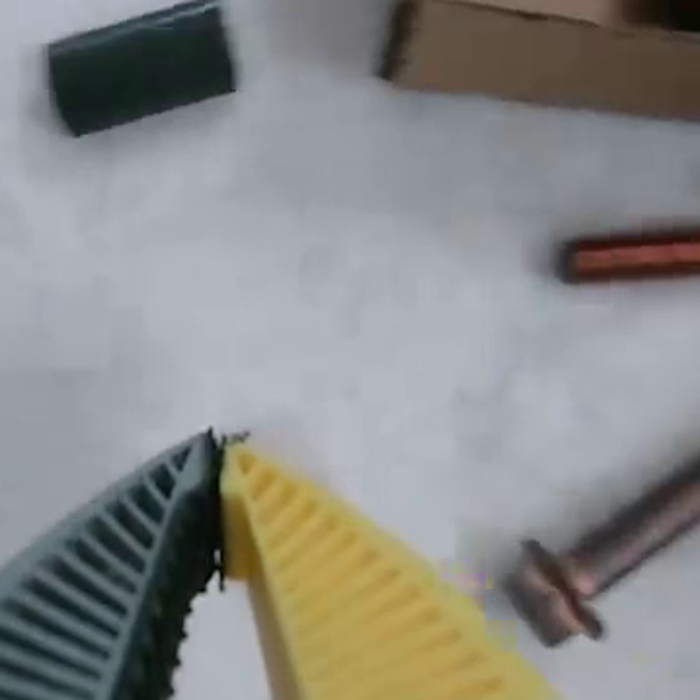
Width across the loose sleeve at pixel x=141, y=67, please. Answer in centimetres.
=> The loose sleeve at pixel x=141, y=67: about 1.7 cm.
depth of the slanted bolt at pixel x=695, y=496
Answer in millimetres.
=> 153 mm or so.
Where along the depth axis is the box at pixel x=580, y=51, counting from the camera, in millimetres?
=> I'd estimate 143 mm.
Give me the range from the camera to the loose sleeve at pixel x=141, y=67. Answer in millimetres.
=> 155 mm or so.
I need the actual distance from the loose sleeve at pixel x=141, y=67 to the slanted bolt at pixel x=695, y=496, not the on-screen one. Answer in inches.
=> Best guess: 4.8 in.
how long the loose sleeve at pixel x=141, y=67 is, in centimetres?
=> It's about 3.3 cm long.
